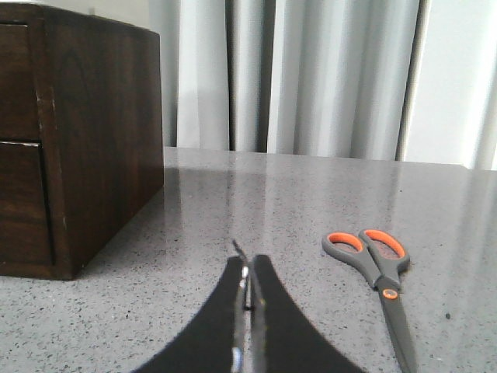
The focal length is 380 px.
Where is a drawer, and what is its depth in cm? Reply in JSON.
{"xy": [18, 96], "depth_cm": 26.5}
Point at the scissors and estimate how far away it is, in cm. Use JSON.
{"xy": [380, 270], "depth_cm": 33.3}
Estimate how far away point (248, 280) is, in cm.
9.9
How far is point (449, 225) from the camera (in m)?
0.45
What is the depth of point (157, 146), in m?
0.50
